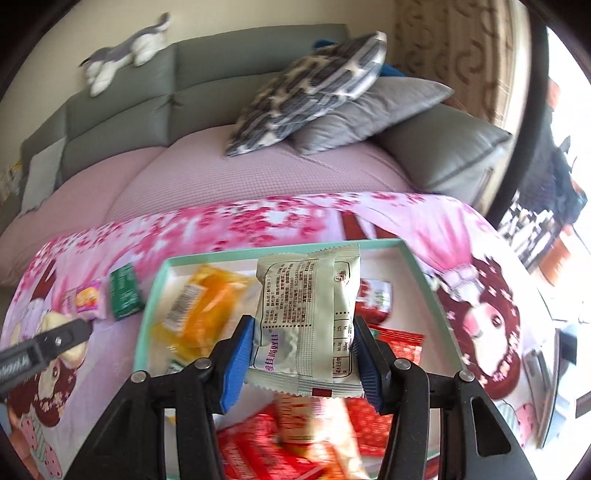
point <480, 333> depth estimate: 0.190 m
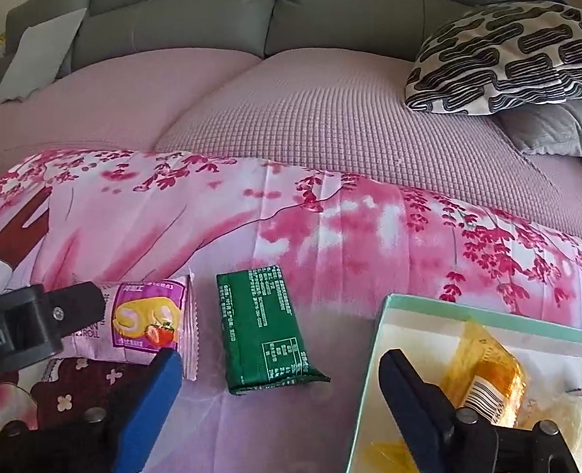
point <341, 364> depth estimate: 0.170 m
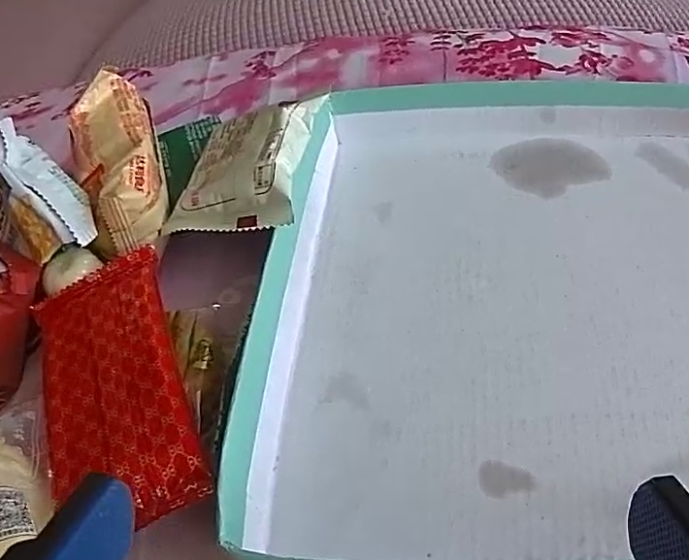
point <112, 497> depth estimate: 0.096 m
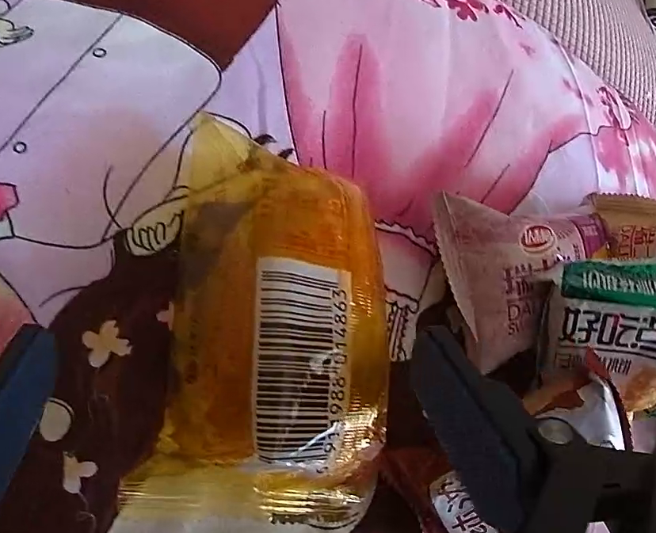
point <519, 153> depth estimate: 0.225 m
